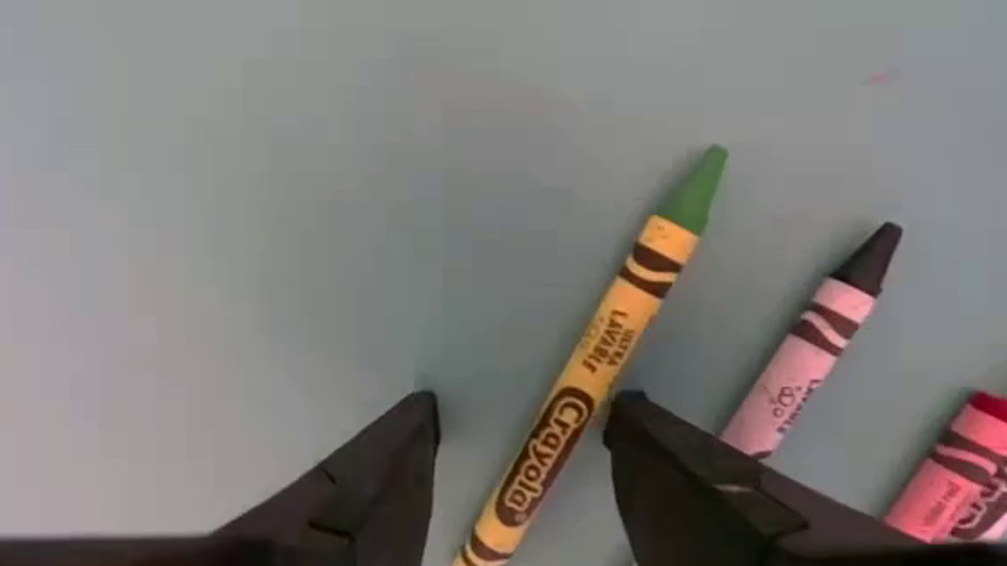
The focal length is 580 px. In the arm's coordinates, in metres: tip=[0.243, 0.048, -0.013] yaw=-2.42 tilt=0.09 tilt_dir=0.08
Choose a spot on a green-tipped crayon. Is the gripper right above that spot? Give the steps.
Green-tipped crayon: at (588, 380)
Going straight down, the gripper lands at: (525, 417)
Offset right in the picture: about 0.010 m
Offset up in the picture: about 0.011 m
Picture right, in the arm's axes = (cos(yaw), sin(yaw)) = (cos(-2.42), sin(-2.42)) = (-0.751, -0.661)
Picture up, in the arm's axes = (-sin(yaw), cos(yaw)) = (0.661, -0.751)
Move = offset right * picture right + offset up * picture up = 0.010 * (-0.751, -0.661) + 0.011 * (0.661, -0.751) = (0.000, -0.015) m
Goal = tip + move = (0.243, 0.048) + (0.000, -0.015) = (0.243, 0.033) m
Distance to move = sqrt(0.000^2 + (-0.015)^2) = 0.015 m
Lined up (within 0.02 m)? 0.015 < 0.02, so yes
